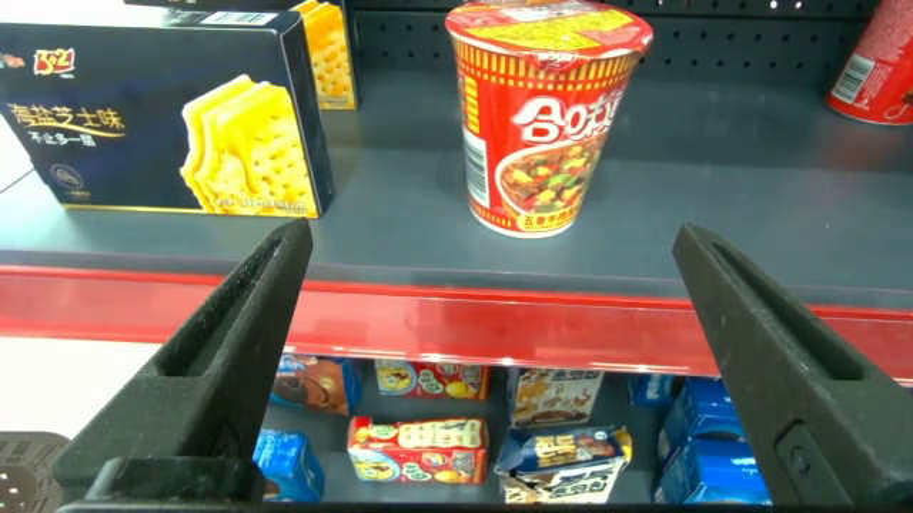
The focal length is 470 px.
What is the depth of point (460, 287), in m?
0.23
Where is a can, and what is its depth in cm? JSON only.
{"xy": [549, 54], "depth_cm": 17.9}
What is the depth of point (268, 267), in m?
0.10
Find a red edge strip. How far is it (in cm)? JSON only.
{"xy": [539, 328], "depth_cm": 23.3}
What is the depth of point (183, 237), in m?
0.25
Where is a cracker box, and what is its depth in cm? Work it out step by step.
Pixel: (420, 451)
Edge pixels: (348, 449), (486, 451)
Apparent size = sqrt((486 - 348)^2 + (451 - 449)^2) = 138 px
Real size ≈ 15.0 cm
Depth = focal length * real size / apparent size = 470 * 15.0 / 138 = 51.1 cm
